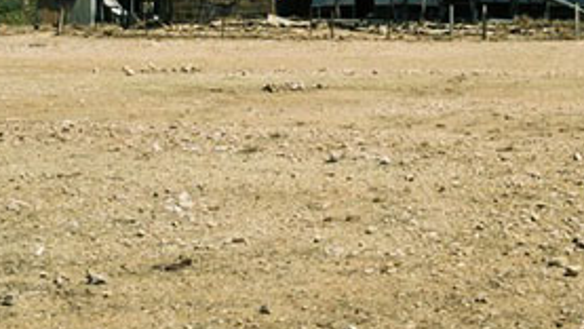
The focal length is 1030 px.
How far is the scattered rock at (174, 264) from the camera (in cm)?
738.3
